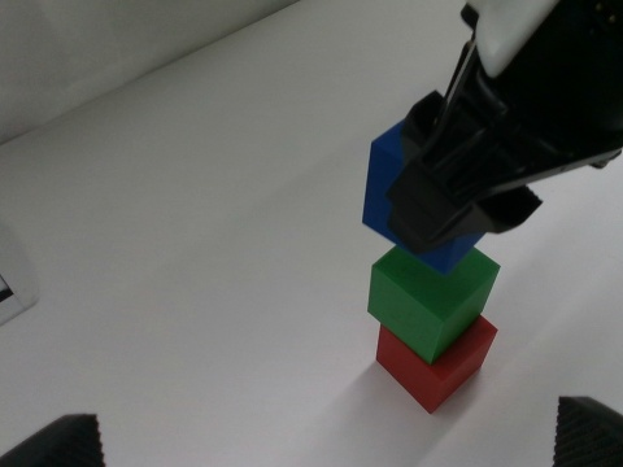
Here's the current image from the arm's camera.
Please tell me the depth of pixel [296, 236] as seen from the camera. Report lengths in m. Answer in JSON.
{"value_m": 0.431}
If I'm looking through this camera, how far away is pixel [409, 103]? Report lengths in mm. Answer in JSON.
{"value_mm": 509}
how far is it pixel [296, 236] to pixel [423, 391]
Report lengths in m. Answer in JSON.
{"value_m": 0.152}
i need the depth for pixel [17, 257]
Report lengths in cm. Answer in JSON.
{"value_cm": 44.0}
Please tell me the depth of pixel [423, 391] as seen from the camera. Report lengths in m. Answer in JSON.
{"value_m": 0.334}
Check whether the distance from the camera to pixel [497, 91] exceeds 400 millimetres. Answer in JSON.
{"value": false}
